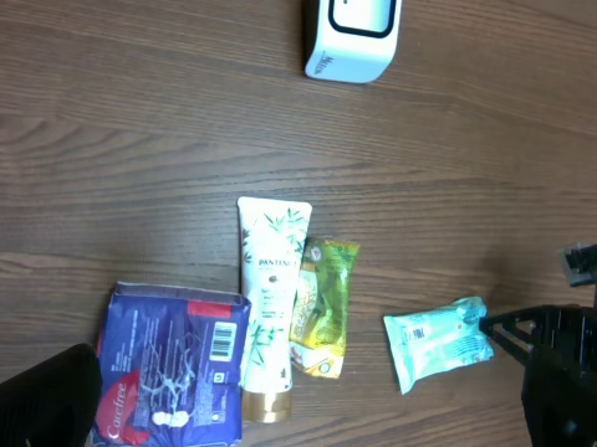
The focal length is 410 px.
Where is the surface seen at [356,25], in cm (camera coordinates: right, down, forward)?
(5.8, -19.8, 40.2)

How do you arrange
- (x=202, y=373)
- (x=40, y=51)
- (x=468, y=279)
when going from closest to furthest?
(x=202, y=373) < (x=40, y=51) < (x=468, y=279)

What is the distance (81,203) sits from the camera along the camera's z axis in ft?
1.240

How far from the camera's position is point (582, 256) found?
373 mm

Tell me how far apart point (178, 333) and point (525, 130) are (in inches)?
19.90

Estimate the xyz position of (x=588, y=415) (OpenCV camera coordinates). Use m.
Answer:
(0.049, 0.033, 0.067)

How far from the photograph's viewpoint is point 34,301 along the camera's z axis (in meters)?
0.360

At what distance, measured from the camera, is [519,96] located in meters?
0.542

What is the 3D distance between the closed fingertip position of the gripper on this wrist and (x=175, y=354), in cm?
27.2

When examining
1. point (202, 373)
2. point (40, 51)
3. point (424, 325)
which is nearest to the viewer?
point (202, 373)

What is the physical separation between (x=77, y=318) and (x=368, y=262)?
0.977 ft

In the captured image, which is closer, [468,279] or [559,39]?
[468,279]

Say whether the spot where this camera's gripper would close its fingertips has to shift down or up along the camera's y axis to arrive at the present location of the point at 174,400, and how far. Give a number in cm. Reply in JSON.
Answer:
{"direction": "down", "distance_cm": 11.2}

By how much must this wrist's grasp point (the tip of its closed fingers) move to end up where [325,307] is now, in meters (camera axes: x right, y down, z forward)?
(0.025, 0.046, 0.291)

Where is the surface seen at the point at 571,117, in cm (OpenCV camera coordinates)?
(39.2, -15.2, 56.8)

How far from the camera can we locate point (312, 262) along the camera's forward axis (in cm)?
39.9

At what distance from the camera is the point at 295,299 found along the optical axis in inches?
15.64

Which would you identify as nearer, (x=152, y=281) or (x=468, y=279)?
(x=152, y=281)

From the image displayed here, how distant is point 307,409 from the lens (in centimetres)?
42.4

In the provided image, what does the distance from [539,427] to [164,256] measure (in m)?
0.360

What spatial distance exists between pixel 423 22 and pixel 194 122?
31.7cm

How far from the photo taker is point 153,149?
15.77 inches

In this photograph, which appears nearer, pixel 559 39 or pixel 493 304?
pixel 493 304

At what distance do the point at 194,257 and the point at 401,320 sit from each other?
0.240 meters

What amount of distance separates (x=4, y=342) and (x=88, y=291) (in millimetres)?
78

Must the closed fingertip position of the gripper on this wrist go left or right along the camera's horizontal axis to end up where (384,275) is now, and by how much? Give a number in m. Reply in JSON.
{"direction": "right", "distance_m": 0.099}

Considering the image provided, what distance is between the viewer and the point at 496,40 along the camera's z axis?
0.538 m
